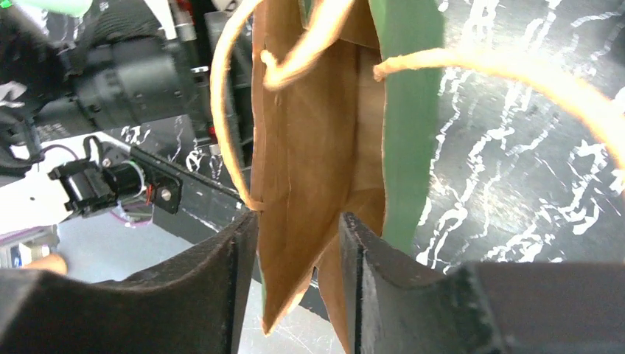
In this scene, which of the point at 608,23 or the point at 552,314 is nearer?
the point at 552,314

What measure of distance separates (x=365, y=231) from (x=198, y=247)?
5.6 cm

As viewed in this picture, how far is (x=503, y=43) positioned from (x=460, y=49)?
4.0 centimetres

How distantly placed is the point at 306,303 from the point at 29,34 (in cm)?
45.4

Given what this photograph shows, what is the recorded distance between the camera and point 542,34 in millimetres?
304

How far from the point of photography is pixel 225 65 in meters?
0.166

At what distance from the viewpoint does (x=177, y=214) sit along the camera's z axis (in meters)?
0.566

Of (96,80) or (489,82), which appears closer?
(96,80)

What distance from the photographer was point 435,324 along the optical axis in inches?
1.90

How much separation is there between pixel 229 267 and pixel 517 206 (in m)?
0.355

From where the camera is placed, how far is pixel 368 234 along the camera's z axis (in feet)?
0.365

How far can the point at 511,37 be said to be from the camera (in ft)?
1.031

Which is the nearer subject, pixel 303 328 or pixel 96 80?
pixel 96 80

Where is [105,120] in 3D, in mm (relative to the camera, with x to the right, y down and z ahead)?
(-131, -37, 199)

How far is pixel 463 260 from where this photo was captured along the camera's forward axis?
388 millimetres

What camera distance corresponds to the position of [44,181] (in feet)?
1.402

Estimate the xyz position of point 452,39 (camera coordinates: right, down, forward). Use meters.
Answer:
(0.148, -0.149, 0.335)
